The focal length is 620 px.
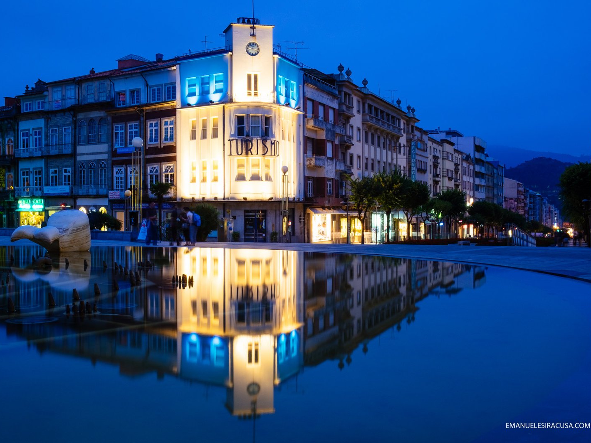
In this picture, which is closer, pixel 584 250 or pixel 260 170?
pixel 584 250

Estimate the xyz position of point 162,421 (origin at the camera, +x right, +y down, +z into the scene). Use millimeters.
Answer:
(-972, 1462, 4479)

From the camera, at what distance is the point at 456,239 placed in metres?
54.0

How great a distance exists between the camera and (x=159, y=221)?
5166cm

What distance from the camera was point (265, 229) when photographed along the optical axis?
5102cm

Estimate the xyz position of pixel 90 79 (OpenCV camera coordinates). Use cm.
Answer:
(-1971, -1372, 5894)

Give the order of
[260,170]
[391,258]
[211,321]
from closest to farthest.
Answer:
[211,321]
[391,258]
[260,170]

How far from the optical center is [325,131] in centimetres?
5770

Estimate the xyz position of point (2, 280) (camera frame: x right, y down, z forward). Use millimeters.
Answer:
(-6625, 1341, 13799)

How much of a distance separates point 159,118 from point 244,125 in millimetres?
9154

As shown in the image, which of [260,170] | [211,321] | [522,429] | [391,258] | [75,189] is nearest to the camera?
[522,429]

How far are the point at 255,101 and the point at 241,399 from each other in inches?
1805

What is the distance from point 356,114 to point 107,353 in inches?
2468

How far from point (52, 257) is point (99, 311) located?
14.2 m

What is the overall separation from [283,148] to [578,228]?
111 ft

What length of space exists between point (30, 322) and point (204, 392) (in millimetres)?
4244

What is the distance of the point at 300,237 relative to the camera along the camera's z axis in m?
53.6

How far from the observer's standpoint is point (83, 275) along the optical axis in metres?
15.2

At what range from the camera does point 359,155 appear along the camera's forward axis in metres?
68.2

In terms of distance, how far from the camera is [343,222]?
62.0 meters

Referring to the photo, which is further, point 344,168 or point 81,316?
point 344,168

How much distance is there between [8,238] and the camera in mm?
38691

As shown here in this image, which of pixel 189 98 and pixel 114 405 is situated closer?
pixel 114 405
